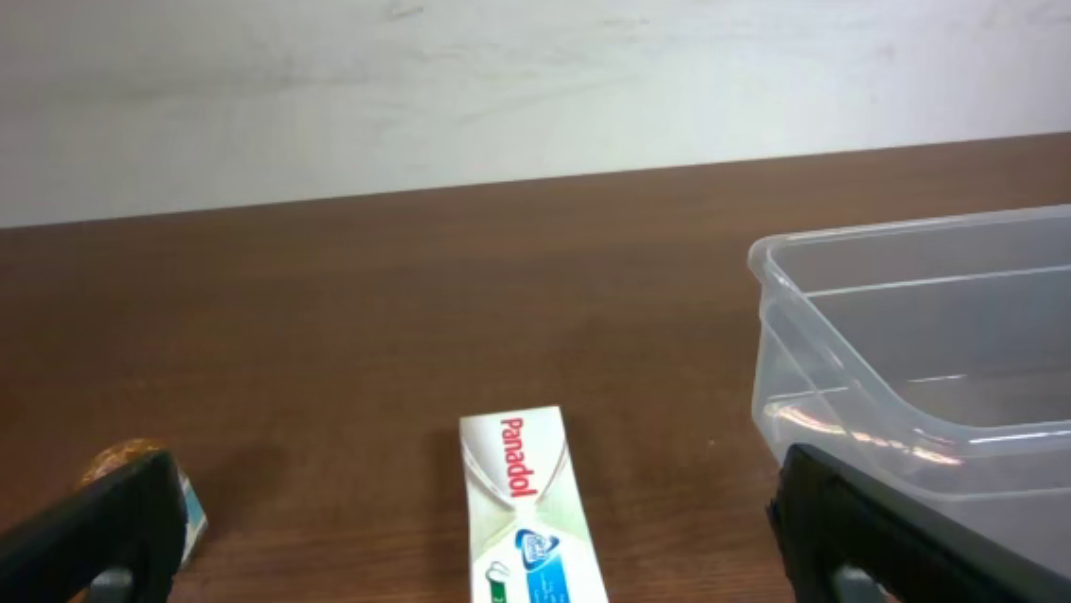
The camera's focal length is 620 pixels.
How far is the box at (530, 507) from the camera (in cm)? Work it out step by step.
True size ~ 4.6 cm
Endpoints: (469, 511), (581, 504)
Size in the image = sqrt((581 - 469)**2 + (511 - 504)**2) = 112 px
Distance from the camera = focal length * true size / size in the image = 620 * 4.6 / 112 = 25.5 cm
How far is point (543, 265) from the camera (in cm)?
47.2
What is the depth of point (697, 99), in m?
0.590
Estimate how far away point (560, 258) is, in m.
0.482
